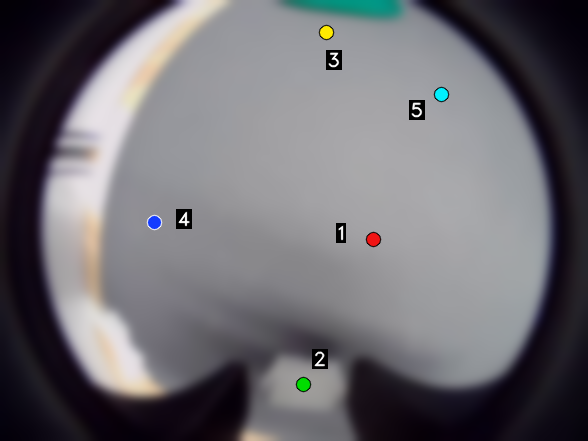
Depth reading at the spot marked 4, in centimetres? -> 9.0
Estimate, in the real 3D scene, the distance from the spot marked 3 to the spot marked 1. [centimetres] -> 9.2
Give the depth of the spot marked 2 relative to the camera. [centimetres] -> 7.1
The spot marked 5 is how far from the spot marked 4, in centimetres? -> 13.3
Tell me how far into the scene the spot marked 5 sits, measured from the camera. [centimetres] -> 7.4
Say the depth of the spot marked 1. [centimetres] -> 8.2
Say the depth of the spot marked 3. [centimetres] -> 7.7
